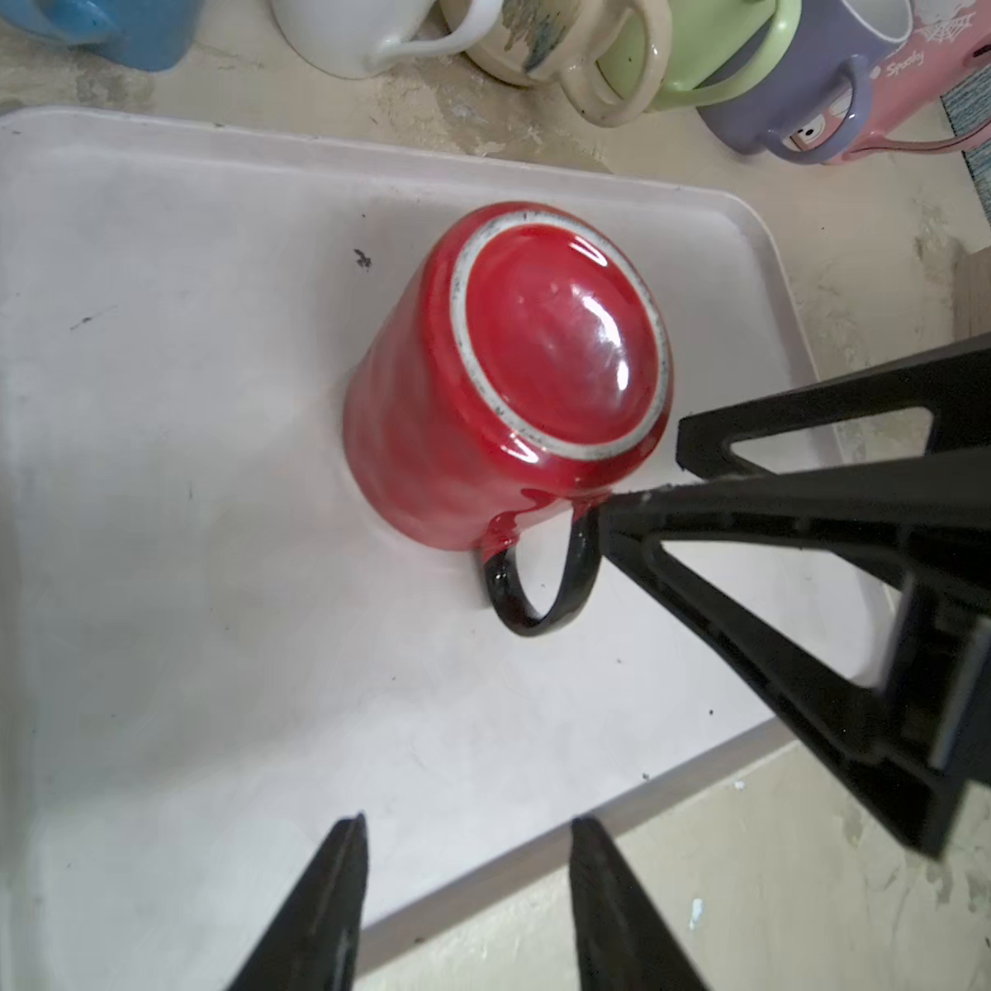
[request] Held up as a printed transparency and seen from its printed side, which side of the blue mug near column 140, row 32 would the handle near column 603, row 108 be on, left or right? Format: JSON
[reply] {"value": "right"}
[request] To check whether a tray fits between them, you run a ruler from the handle toward the blue mug near column 140, row 32. Which way in the picture does it point, right or left? Format: JSON
[reply] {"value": "left"}
[request] If the two were slid sideways, each keeping its distance from the camera, until they overlapped in the picture, which of the red mug near column 509, row 390 or the handle would be on top? Format: JSON
[reply] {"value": "the red mug"}
[request] Would the handle need a longer hook than the red mug near column 509, row 390 to pull it in to the camera? Format: JSON
[reply] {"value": "yes"}
